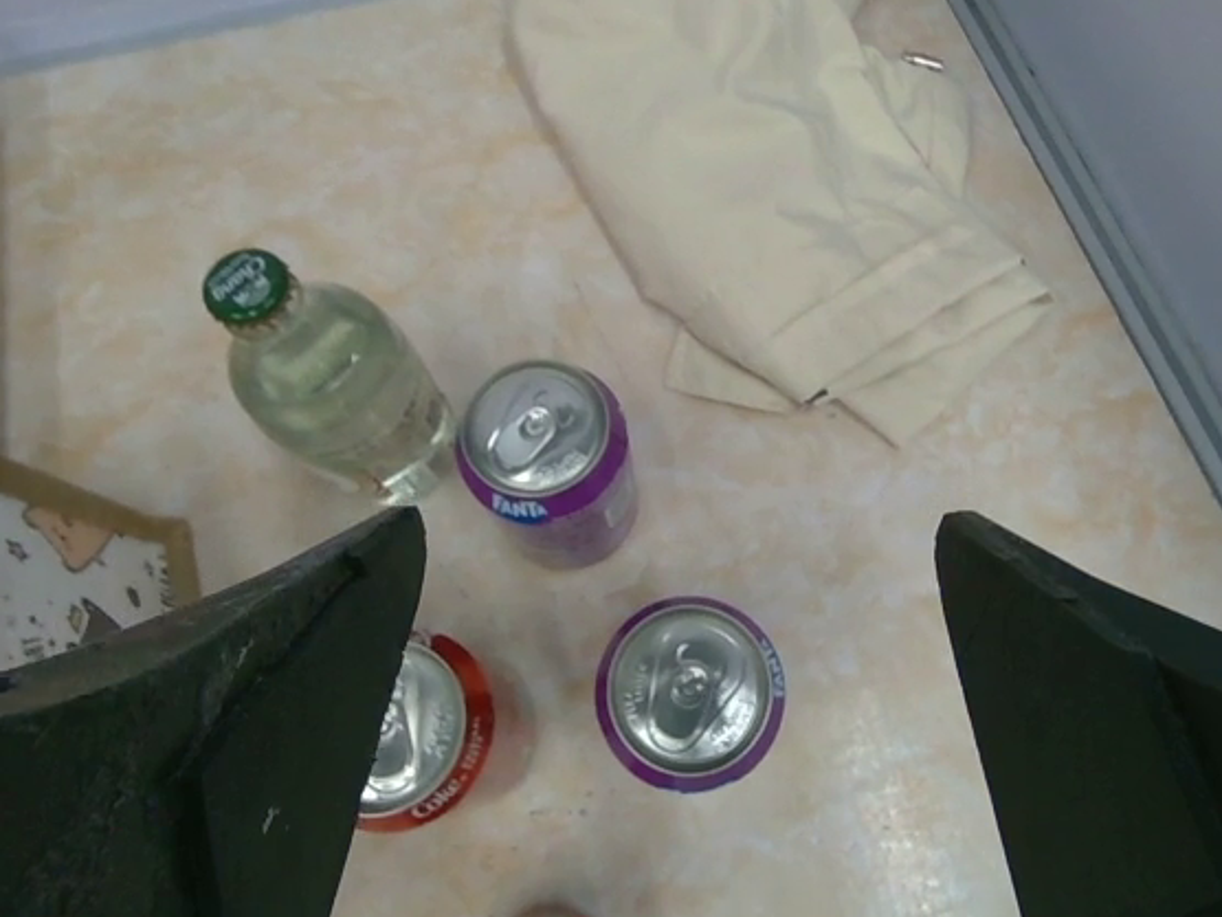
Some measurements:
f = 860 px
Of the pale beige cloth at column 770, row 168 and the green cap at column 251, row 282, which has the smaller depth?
The green cap.
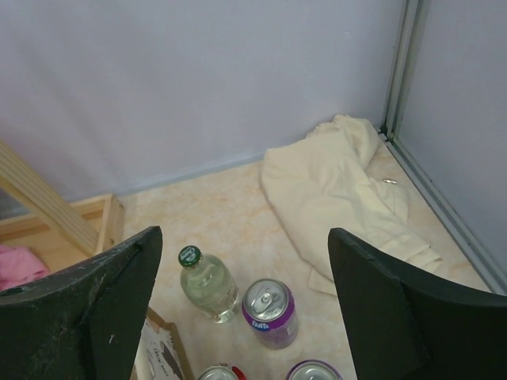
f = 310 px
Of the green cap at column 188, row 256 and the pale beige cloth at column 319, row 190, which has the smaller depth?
The green cap.
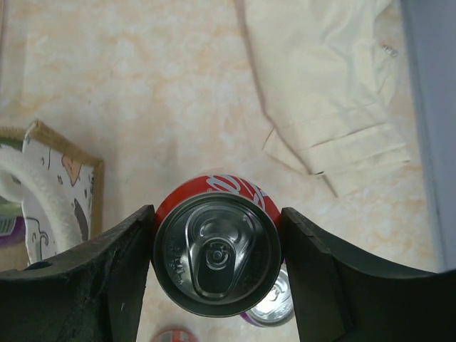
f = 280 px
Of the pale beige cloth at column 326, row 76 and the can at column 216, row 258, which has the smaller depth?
The can.
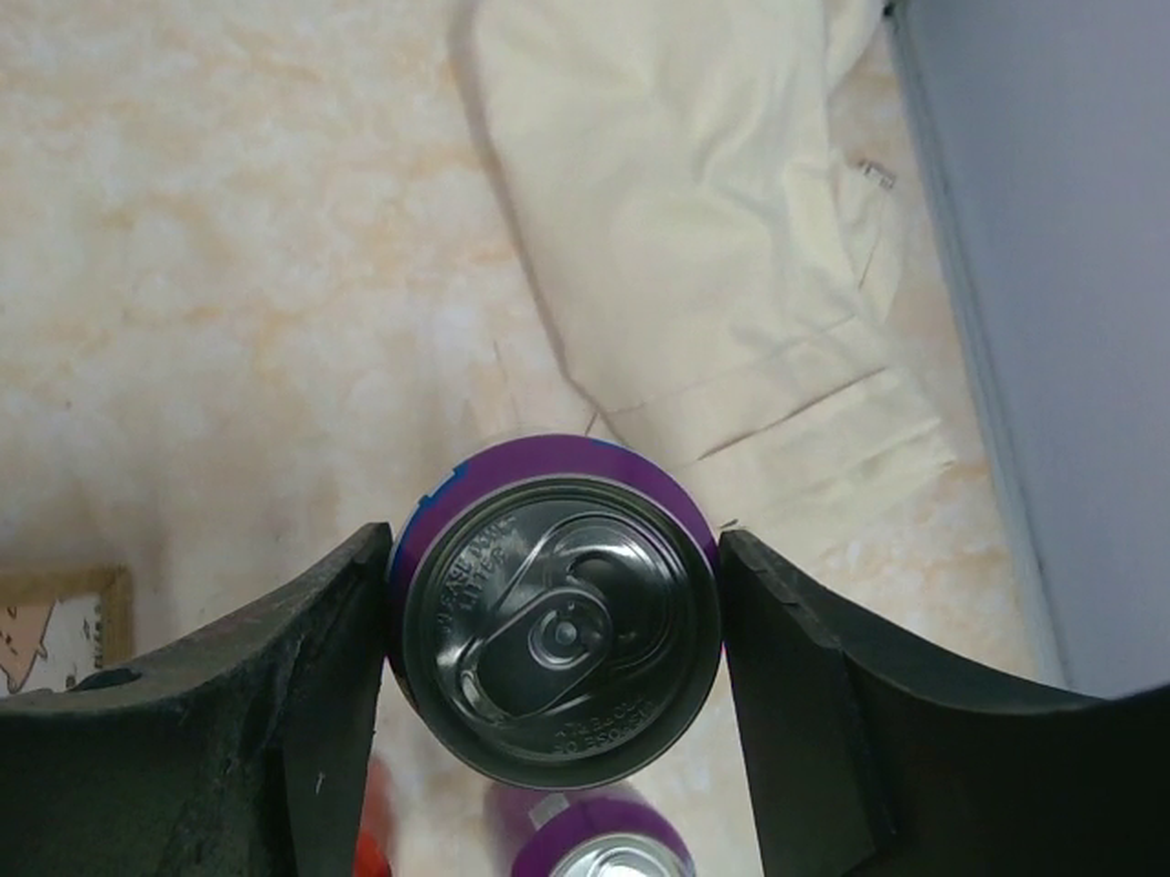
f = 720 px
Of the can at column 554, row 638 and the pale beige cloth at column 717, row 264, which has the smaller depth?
The can.
